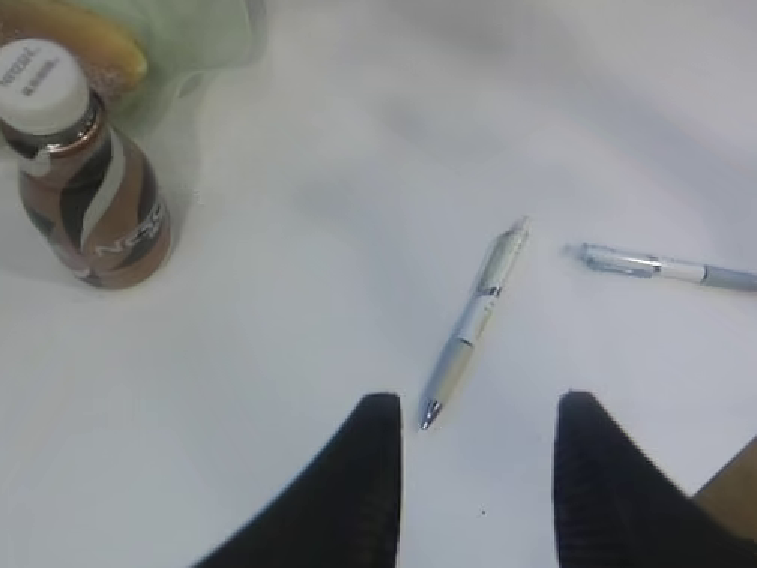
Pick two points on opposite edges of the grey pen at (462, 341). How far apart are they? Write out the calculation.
True size ≈ 14.8 cm
Edges: (421, 429), (520, 219)
Size in the image = √((520 - 421)² + (429 - 219)²) = 232 px
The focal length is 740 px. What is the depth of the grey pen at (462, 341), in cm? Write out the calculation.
Depth = focal length × true size / size in the image = 740 × 14.8 / 232 = 47.2 cm
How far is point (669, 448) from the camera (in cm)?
44.7
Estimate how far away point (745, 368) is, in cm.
47.8
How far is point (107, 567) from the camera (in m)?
0.36
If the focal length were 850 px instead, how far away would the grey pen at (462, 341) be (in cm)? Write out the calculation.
Depth = focal length × true size / size in the image = 850 × 14.8 / 232 = 54.2 cm
